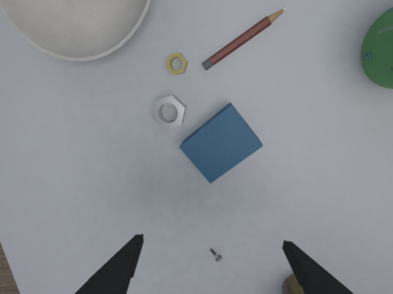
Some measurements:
Left or right: which way must the jaws travel to line up with the bolt seen at (218, 256)?
(A) left (B) right
B
Left or right: which way must the jaws travel to line up with the pencil seen at (242, 39)?
(A) left (B) right
B
Left or right: which way must the jaws travel to line up with the nut seen at (161, 117)?
(A) right (B) left
B
What forward distance along the approach axis separates the fingertips from the bolt seen at (218, 256)?
(A) 434 millimetres (B) 235 millimetres (C) 800 millimetres (D) 128 millimetres
D
